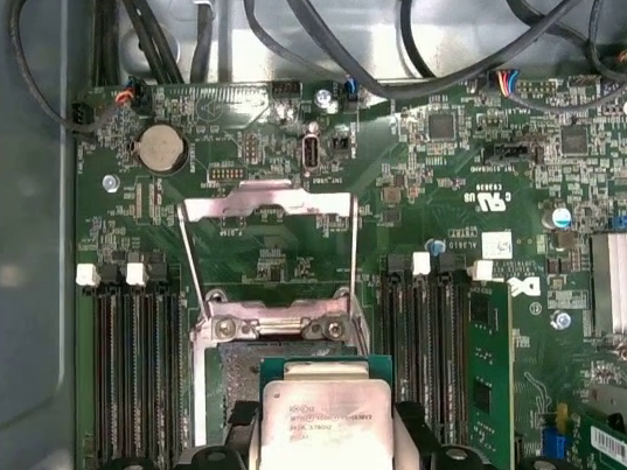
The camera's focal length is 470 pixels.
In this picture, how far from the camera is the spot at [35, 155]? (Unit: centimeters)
17.8
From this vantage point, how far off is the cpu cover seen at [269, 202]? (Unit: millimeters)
200
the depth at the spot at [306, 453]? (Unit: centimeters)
15.1
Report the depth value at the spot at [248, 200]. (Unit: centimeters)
19.9
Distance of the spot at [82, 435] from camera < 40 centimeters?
Yes.
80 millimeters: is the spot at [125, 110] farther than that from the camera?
Yes.
